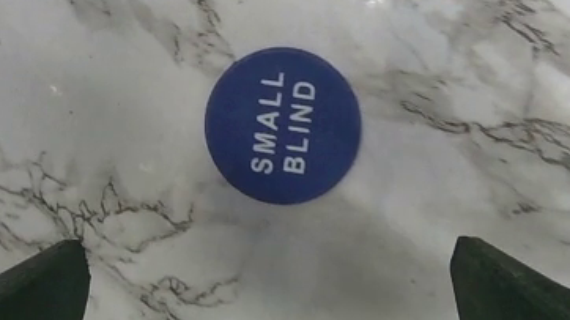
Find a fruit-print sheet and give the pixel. not in view
